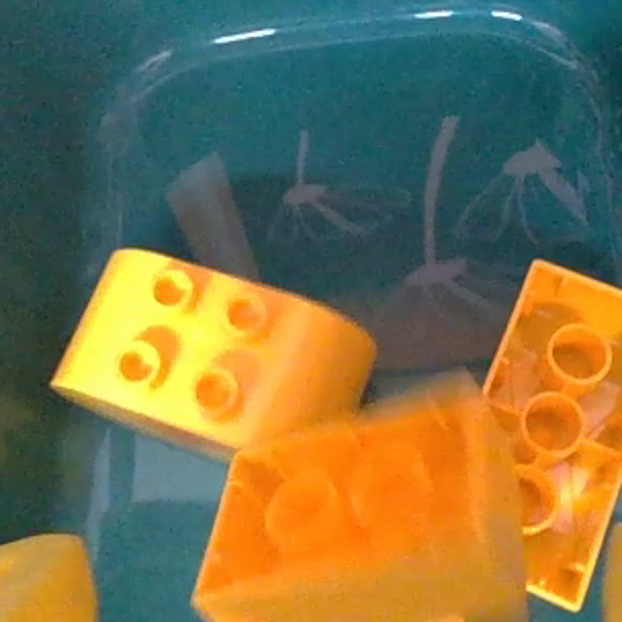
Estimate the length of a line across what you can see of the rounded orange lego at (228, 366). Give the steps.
Real size ≈ 5.9 cm
Opposite edges: (82, 318), (354, 408)
Size in pixels = √((354 - 82)² + (408 - 318)²) = 287 px
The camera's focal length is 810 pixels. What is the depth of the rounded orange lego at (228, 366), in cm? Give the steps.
Distance from the camera = focal length · real size / size in pixels = 810 · 5.9 / 287 = 16.7 cm
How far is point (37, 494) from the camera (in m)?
0.17
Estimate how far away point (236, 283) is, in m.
0.16
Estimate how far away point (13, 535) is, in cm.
16.3
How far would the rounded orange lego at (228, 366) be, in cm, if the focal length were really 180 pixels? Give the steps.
Distance from the camera = focal length · real size / size in pixels = 180 · 5.9 / 287 = 3.7 cm
